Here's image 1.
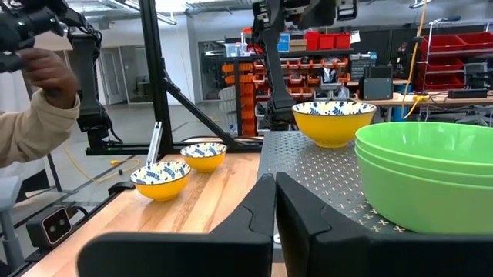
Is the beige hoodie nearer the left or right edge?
left

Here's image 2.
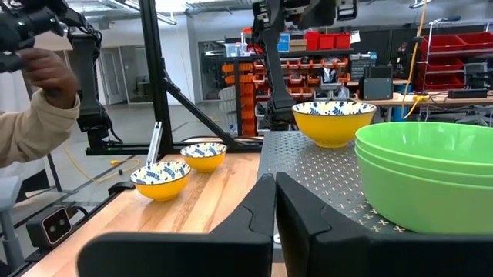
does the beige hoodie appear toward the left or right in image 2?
left

